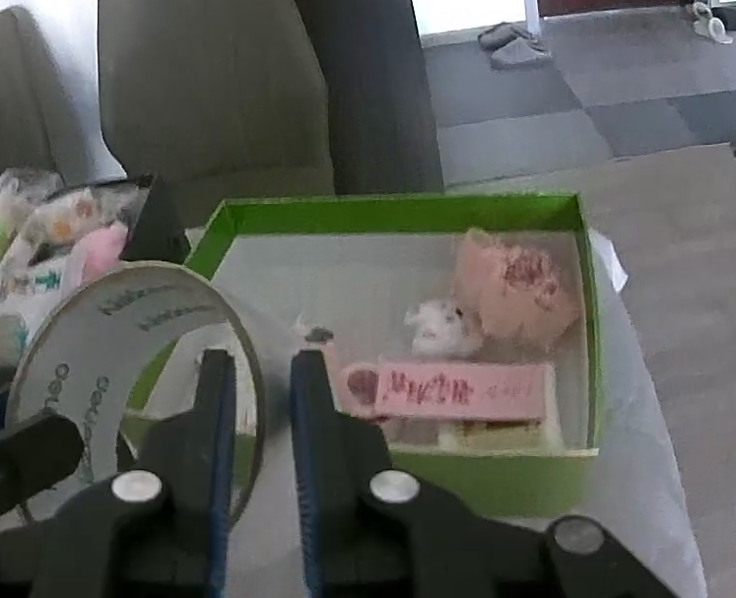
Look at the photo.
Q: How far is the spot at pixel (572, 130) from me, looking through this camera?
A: ~1915 millimeters
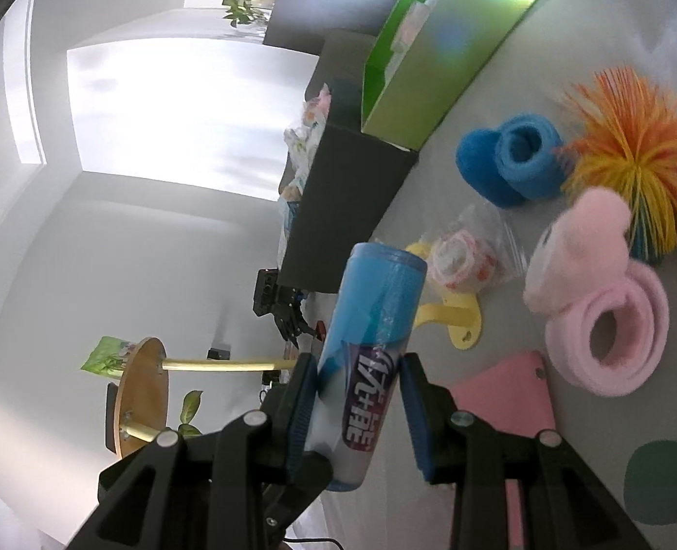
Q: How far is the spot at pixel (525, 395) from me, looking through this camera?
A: ~117 millimeters
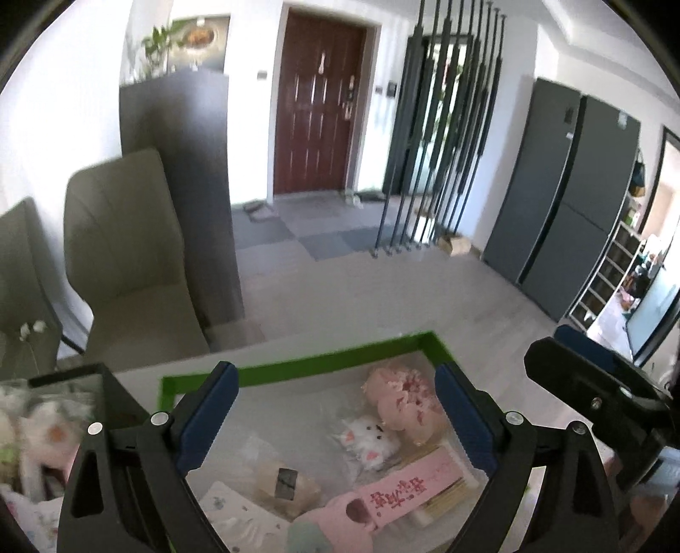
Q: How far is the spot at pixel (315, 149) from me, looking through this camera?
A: ~2443 millimeters
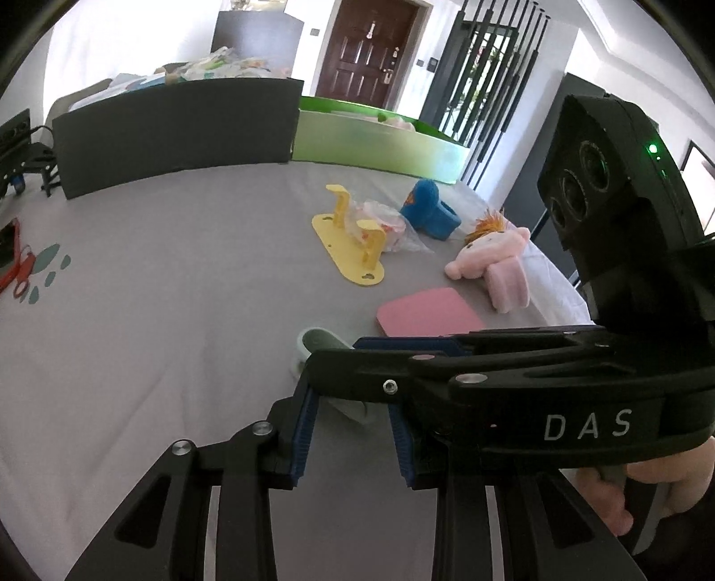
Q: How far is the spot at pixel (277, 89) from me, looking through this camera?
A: ~225 millimeters
